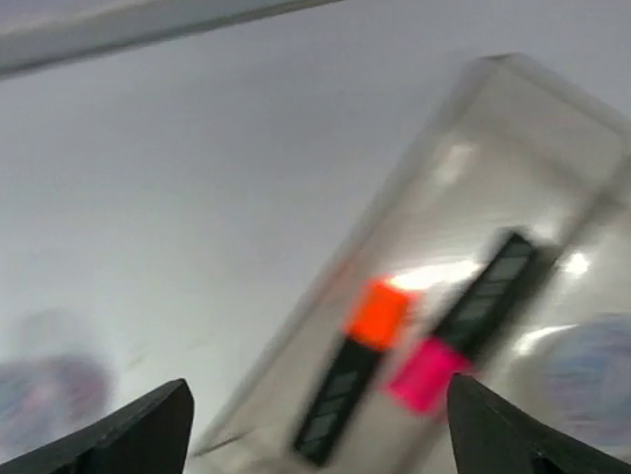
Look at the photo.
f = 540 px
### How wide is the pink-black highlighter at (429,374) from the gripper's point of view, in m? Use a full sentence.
The pink-black highlighter at (429,374) measures 0.026 m across.

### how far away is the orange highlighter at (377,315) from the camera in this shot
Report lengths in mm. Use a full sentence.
The orange highlighter at (377,315) is at a depth of 277 mm.

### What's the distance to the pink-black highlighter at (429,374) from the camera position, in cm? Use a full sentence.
Along the camera's viewing axis, the pink-black highlighter at (429,374) is 26.9 cm out.

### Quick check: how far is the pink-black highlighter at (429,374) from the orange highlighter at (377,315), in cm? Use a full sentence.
Measured in 3D, the distance from the pink-black highlighter at (429,374) to the orange highlighter at (377,315) is 3.9 cm.

